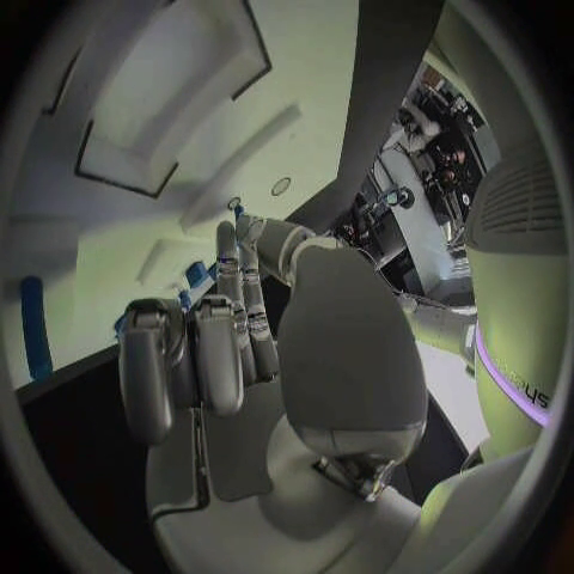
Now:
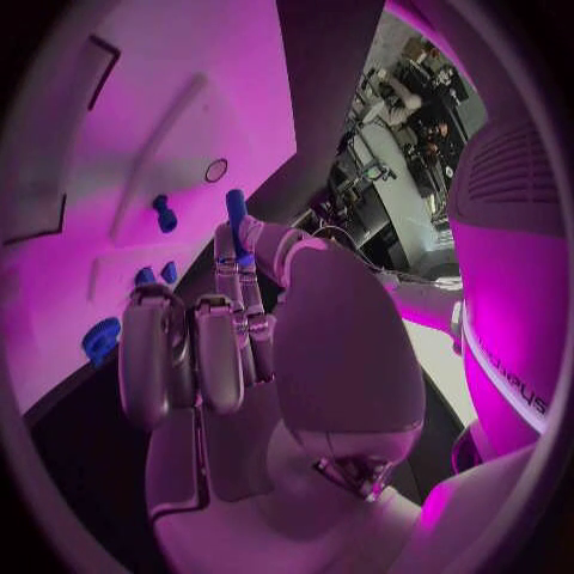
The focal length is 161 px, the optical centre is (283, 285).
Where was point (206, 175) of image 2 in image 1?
[273, 189]
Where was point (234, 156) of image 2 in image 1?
[297, 176]
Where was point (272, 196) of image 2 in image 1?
[308, 215]
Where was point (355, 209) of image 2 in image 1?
[374, 233]
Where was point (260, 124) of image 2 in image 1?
[319, 154]
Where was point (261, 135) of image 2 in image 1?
[317, 162]
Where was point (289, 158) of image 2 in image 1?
[331, 182]
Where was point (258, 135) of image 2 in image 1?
[316, 162]
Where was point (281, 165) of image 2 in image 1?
[323, 189]
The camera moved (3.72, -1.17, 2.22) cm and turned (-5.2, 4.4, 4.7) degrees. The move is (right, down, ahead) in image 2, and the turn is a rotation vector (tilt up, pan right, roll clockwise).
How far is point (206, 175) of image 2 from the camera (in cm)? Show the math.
Same point in image 1: (273, 189)
Lens distortion: too large to triangulate
Depth by eye ≈ 11.5 cm
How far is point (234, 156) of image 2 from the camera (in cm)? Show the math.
Same point in image 1: (297, 176)
Lens distortion: too large to triangulate
Depth by eye ≈ 12.3 cm
